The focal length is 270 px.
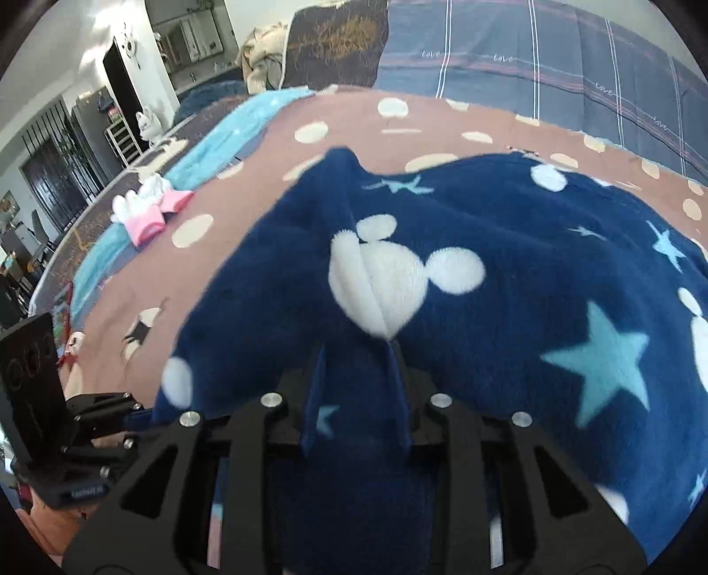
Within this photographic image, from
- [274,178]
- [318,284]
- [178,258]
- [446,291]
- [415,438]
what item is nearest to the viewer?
[415,438]

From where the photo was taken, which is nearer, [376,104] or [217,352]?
[217,352]

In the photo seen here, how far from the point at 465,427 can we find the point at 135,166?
2.926 ft

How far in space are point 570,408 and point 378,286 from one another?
0.10m

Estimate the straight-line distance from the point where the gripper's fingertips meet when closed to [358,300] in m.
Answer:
0.03

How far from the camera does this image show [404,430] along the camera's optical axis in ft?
0.23

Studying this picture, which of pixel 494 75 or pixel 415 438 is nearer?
pixel 415 438

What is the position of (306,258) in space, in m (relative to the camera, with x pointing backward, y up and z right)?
(-0.156, 0.014, -0.028)

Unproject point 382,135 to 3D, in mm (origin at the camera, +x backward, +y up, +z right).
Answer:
(-399, 239, 45)

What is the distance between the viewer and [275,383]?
11.1cm

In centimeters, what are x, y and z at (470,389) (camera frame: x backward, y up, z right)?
(-9.4, -4.2, 4.5)

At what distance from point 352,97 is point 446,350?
2.145 ft

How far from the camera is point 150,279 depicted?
0.29 metres

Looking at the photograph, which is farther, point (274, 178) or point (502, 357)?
point (274, 178)

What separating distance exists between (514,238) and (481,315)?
0.173 feet

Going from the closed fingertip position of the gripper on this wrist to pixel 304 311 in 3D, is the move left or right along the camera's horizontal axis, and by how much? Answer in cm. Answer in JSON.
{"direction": "left", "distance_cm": 2.6}

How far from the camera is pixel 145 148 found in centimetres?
209.3

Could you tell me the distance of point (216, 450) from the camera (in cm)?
6.0

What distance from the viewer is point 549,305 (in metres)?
0.10

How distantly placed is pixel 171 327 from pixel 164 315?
0.093 ft

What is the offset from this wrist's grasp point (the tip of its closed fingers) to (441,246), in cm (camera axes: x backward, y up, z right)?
(-0.8, 5.5, 4.4)

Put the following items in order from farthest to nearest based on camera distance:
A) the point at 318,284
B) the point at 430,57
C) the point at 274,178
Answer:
1. the point at 430,57
2. the point at 274,178
3. the point at 318,284

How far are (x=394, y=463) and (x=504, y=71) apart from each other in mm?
972

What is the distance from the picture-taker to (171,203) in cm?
37.7

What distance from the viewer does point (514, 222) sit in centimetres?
14.6

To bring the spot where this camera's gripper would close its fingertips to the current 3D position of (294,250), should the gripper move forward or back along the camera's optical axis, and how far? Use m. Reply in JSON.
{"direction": "forward", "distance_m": 0.032}

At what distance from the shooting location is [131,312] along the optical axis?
0.25m
